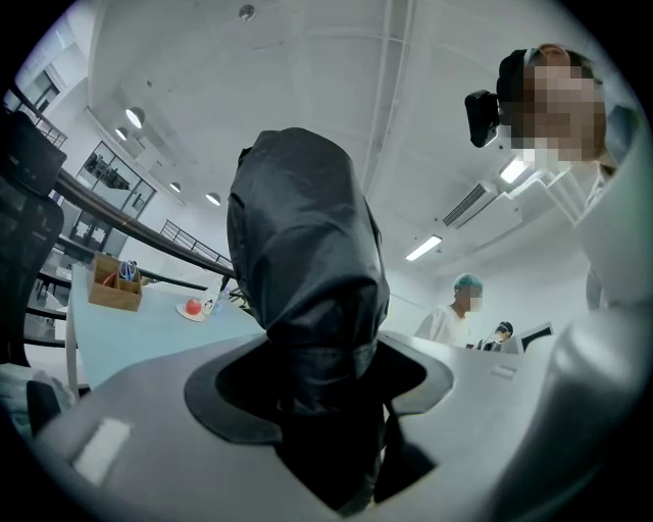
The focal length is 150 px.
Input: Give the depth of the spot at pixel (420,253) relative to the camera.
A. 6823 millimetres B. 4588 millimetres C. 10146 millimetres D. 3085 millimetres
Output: D. 3085 millimetres
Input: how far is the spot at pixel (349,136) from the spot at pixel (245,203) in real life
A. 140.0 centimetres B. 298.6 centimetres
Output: B. 298.6 centimetres
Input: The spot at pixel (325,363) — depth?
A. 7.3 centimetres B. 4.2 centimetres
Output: A. 7.3 centimetres
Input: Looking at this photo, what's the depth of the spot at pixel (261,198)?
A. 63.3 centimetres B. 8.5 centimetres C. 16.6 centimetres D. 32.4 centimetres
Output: B. 8.5 centimetres
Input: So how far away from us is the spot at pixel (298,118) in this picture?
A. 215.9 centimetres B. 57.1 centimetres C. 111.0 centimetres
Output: A. 215.9 centimetres
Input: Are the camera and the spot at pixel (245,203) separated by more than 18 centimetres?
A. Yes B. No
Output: B. No
